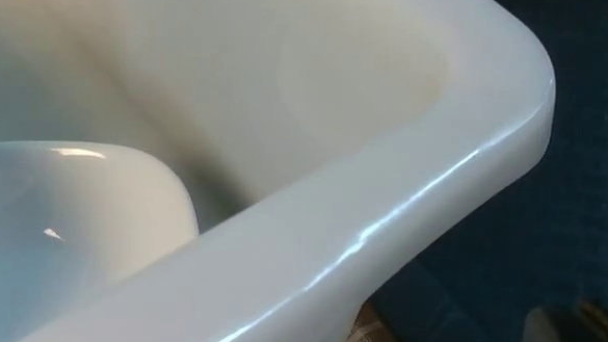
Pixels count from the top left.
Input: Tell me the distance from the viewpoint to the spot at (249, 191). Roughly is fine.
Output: 14in
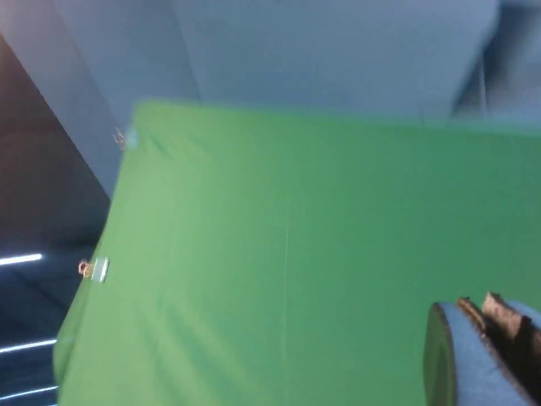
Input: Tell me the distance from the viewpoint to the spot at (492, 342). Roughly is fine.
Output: 4in
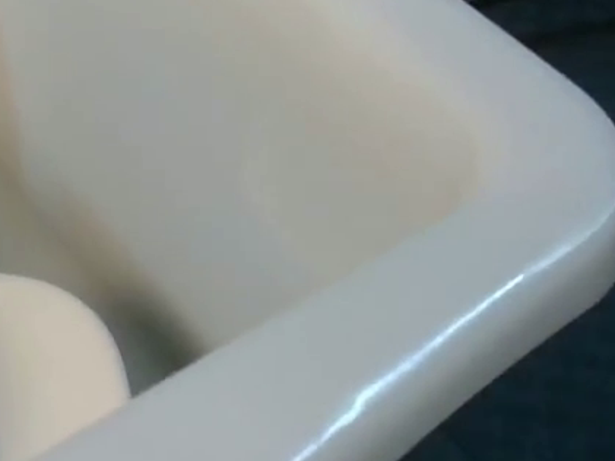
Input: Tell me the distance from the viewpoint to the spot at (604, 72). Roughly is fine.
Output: 18in
